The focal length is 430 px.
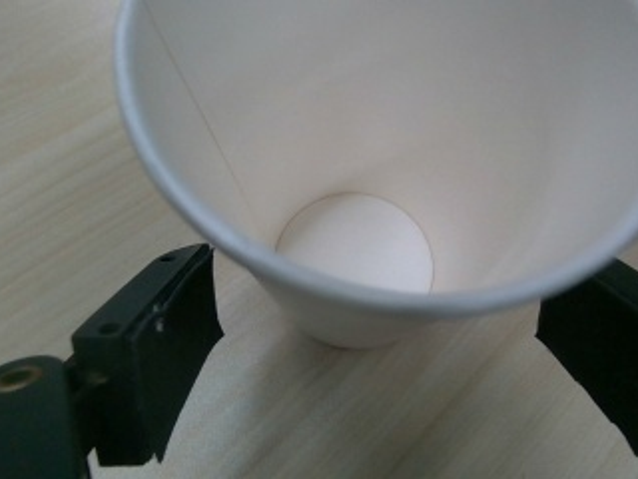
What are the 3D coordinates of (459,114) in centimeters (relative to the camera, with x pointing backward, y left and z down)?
(-11.7, -3.9, -3.4)

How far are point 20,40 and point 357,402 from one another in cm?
22.2

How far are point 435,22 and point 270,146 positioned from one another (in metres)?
0.06

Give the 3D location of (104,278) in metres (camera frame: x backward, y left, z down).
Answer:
(-0.161, 0.078, 0.014)

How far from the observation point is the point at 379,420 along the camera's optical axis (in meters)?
0.14

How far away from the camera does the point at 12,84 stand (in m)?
0.20

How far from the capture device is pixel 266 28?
99 mm

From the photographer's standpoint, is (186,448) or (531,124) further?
(186,448)

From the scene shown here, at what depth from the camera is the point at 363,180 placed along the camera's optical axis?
0.16 meters

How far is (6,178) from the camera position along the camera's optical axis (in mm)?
176

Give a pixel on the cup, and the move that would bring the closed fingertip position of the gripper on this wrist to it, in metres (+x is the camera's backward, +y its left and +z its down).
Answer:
[403,150], offset (-0.029, -0.013, -0.036)

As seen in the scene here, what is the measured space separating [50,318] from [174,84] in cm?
11.4

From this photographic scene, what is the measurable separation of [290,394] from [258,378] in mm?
12

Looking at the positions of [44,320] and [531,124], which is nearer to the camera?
[531,124]

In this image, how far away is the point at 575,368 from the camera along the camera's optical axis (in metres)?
0.08

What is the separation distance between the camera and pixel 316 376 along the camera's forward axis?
147 mm

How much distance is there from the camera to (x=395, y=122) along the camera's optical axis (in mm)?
133

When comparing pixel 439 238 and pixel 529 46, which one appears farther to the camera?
pixel 439 238
